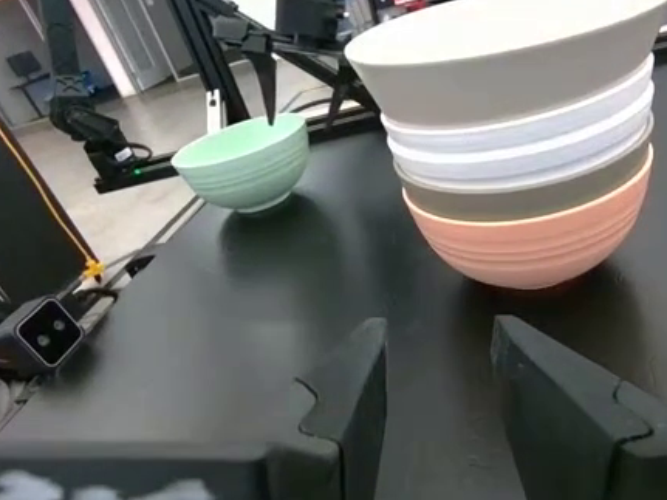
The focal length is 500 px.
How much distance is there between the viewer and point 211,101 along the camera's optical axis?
73.2cm

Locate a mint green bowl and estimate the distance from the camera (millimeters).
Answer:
(248,160), 501 millimeters

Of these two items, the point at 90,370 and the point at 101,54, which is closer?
the point at 90,370

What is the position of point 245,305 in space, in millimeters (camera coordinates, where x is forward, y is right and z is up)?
(416, -70, -45)

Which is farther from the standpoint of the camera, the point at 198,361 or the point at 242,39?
the point at 242,39

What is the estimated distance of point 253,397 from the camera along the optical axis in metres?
0.320

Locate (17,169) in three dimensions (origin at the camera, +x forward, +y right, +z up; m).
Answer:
(2.465, -1.436, 0.369)

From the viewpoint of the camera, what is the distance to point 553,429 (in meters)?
0.072

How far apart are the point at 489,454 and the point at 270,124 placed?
46.5cm

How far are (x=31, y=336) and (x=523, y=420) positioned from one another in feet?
1.384

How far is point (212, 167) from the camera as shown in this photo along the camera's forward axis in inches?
19.87

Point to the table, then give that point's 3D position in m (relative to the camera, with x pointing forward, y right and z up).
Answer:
(427, 335), at (0.311, 0.060, -0.053)

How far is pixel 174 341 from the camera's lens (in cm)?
40.6

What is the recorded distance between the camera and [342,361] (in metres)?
0.083

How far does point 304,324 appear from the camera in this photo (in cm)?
36.7

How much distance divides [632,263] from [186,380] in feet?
1.004

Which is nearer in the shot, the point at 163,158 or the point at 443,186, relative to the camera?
the point at 443,186

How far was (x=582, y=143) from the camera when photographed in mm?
218

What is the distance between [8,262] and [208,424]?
234.6 centimetres
